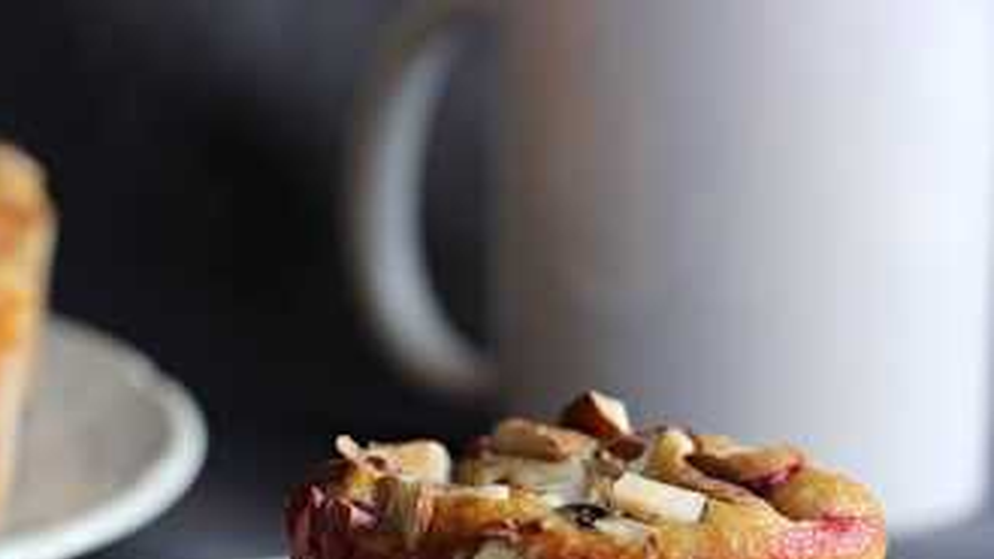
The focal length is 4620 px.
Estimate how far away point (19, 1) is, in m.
0.914
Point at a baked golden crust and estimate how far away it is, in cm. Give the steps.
Location: (584, 536)
Opposite edges: (294, 536), (880, 542)
Size in pixels = sqrt((880 - 294)^2 + (542 - 536)^2) = 586 px
Physical size: about 7.1 cm
Depth = focal length * physical size / size in pixels = 4620 * 7.1 / 586 = 56.0 cm
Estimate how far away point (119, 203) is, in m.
0.932
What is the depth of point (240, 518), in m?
0.786
